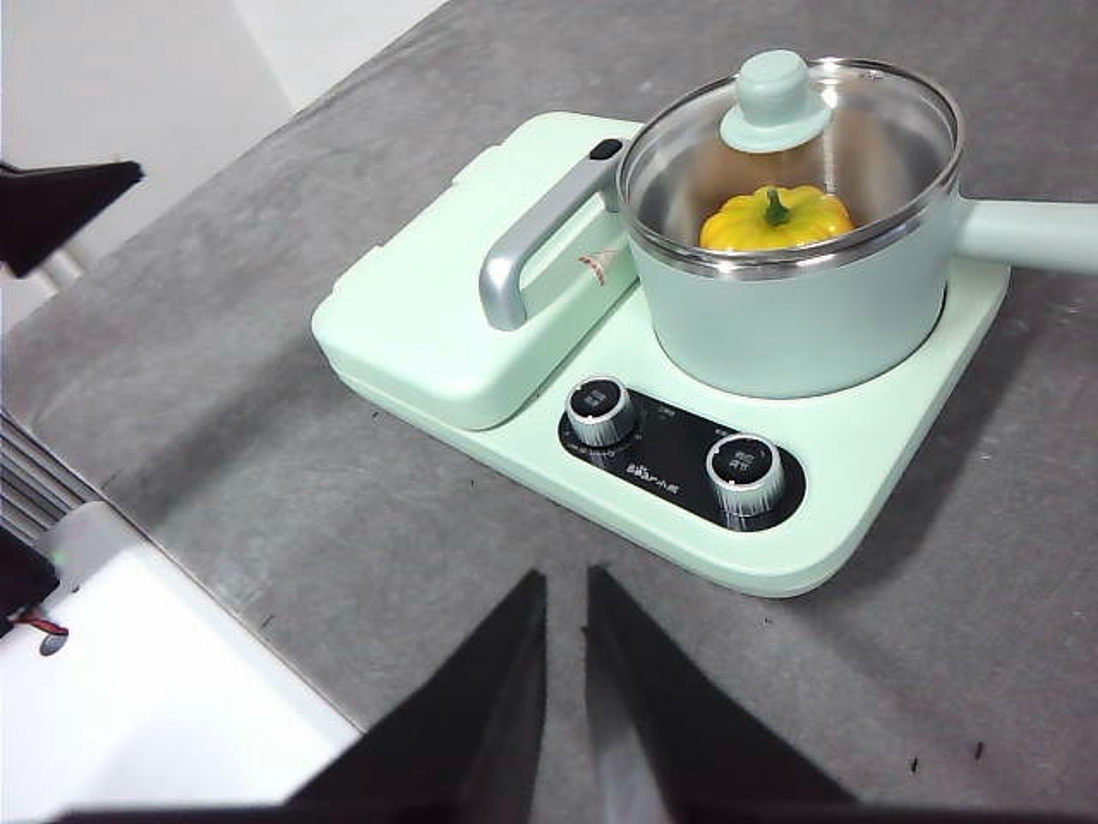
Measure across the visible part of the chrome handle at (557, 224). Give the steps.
Physical size ~ 13.0 cm
Edge pixels: (485, 311), (627, 141)
Size in the image = sqrt((627 - 485)**2 + (311 - 141)**2) = 222 px
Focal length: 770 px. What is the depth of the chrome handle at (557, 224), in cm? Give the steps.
Depth = focal length * physical size / size in the image = 770 * 13.0 / 222 = 45.1 cm
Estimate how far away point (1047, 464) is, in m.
0.38
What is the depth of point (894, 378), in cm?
37.6
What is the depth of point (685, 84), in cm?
72.1
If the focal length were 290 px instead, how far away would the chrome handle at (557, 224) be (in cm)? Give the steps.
Depth = focal length * physical size / size in the image = 290 * 13.0 / 222 = 17.0 cm
